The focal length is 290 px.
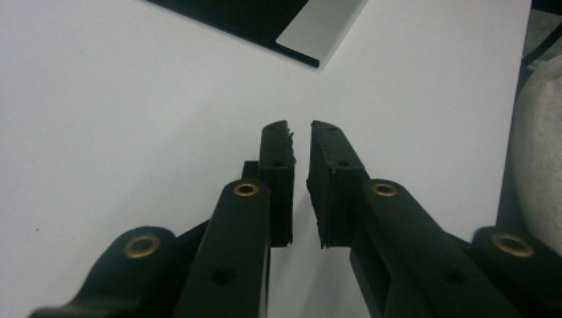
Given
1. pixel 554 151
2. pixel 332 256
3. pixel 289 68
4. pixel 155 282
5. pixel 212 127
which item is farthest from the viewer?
pixel 554 151

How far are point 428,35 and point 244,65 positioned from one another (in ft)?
0.388

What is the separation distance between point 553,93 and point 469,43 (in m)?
0.081

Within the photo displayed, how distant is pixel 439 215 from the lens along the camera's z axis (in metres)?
0.121

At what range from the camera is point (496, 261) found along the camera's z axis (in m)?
0.056

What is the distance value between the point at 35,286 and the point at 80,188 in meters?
0.038

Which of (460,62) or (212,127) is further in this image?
(460,62)

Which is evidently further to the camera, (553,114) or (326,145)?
(553,114)

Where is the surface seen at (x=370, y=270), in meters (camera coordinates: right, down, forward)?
(0.022, 0.027, 0.069)

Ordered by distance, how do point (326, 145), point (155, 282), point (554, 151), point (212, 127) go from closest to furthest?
point (155, 282) → point (326, 145) → point (212, 127) → point (554, 151)

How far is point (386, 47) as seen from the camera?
6.80 inches

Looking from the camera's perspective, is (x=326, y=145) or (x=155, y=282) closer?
(x=155, y=282)

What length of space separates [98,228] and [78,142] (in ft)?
0.150

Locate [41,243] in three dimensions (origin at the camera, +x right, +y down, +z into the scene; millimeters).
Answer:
(-91, 32, 109)

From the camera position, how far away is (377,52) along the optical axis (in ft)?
0.559

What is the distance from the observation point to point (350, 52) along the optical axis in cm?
16.9

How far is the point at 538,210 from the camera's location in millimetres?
176

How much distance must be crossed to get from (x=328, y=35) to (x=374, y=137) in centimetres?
7.7

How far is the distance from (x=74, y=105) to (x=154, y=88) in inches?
1.54

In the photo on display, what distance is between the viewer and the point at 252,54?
16.6cm

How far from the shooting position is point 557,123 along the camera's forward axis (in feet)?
0.623

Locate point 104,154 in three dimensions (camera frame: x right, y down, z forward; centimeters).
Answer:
(-8.0, -0.2, 13.0)

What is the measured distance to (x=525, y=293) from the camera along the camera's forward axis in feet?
0.163
